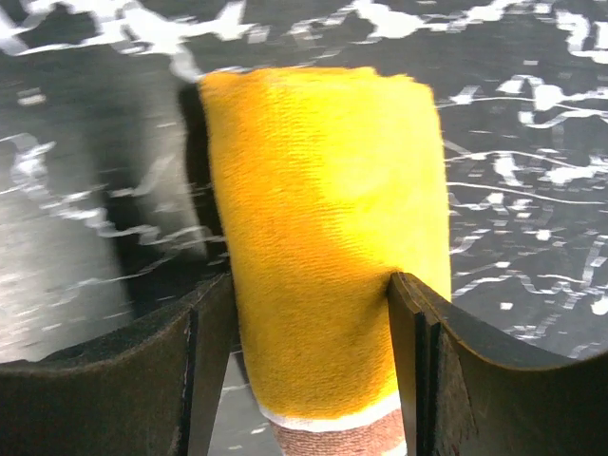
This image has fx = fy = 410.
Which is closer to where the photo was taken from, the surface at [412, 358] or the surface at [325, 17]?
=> The surface at [412, 358].
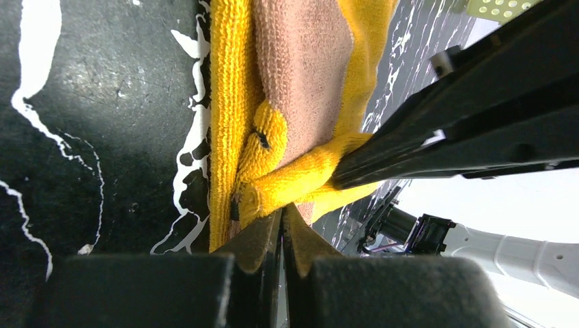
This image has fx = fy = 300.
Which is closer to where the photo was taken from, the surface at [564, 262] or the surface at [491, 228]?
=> The surface at [564, 262].
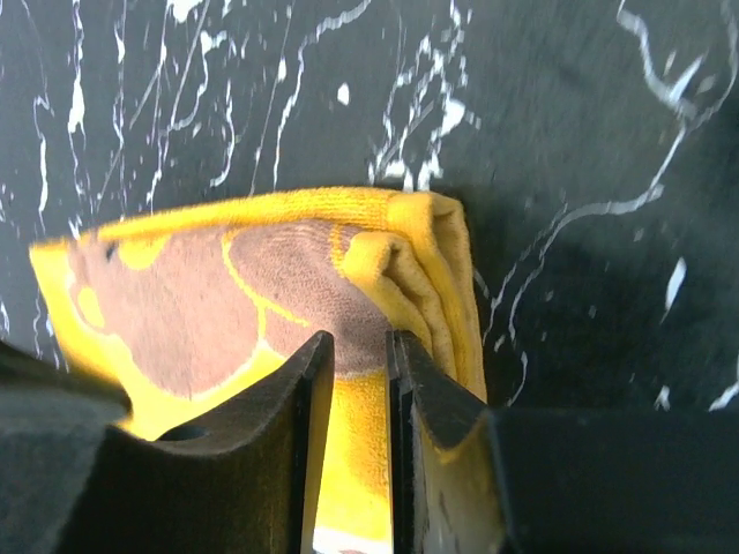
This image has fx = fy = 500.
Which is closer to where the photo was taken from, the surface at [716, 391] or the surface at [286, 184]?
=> The surface at [716, 391].
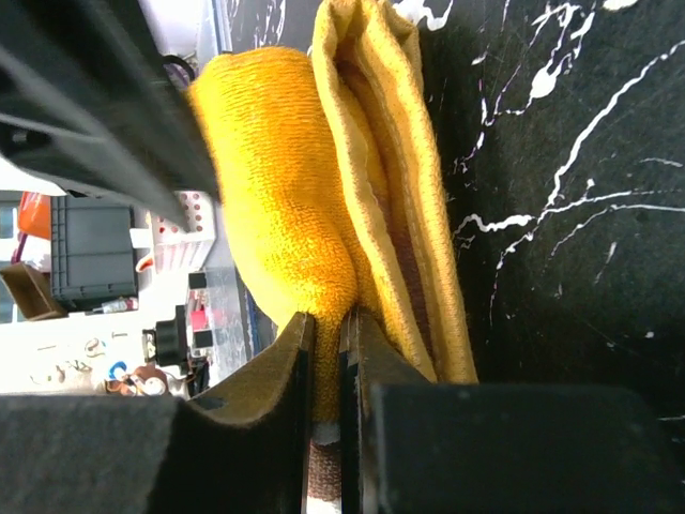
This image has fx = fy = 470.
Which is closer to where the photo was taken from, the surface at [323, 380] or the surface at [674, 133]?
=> The surface at [674, 133].
